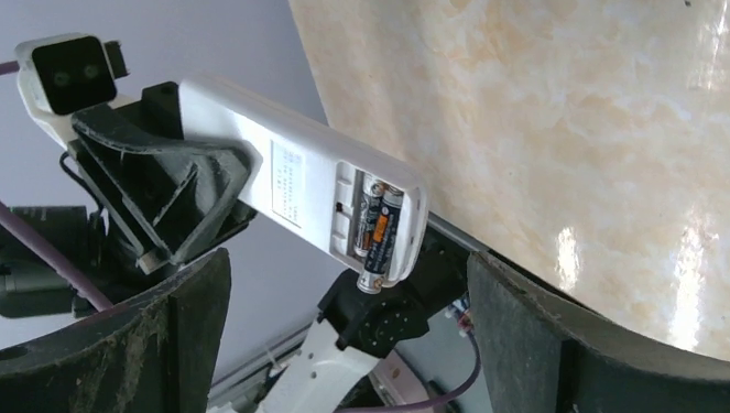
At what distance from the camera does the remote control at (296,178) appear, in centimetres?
It's about 19.9 cm away.
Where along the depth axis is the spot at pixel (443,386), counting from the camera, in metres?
Estimated at 0.813 m.
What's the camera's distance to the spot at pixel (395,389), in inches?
It's roughly 34.9 in from the lens.
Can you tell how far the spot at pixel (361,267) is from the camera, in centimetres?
The camera is 20.1 cm from the spot at pixel (361,267).
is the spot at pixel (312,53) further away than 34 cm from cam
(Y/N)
Y.
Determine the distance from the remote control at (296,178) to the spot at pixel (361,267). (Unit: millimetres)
Best guess: 46 mm.
